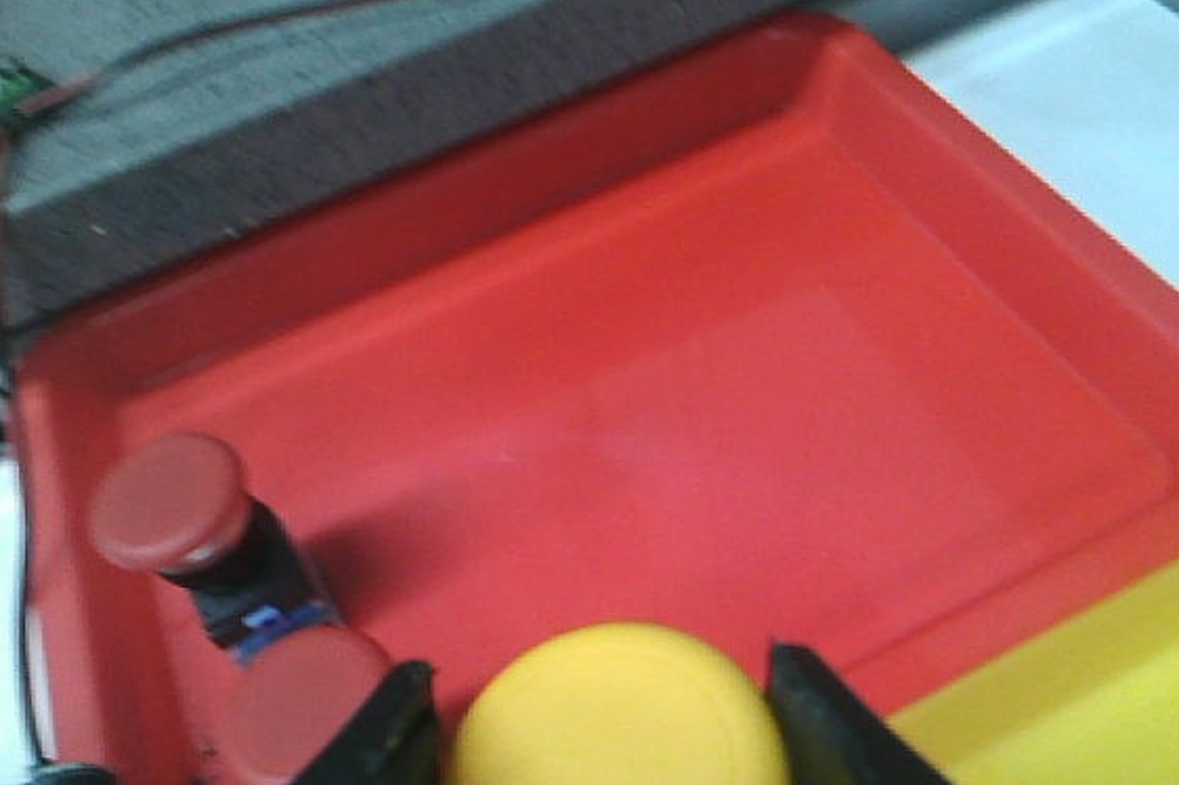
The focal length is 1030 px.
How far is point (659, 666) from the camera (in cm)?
10.5
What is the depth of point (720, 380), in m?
0.34
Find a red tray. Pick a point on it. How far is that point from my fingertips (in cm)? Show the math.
Where the fingertips would meet: at (620, 736), depth ≈ 11.7 cm
Red tray: at (733, 351), depth ≈ 35.1 cm
Ahead = object depth − fingertip depth = 35.1 − 11.7 = 23.4 cm
Right of the fingertips ≈ 4.4 cm
Down from the fingertips ≈ -6.6 cm
Total distance = √(ahead² + right² + down²) = √(23.4² + 4.4² + (-6.6)²) = 24.7 cm
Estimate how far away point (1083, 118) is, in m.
0.39
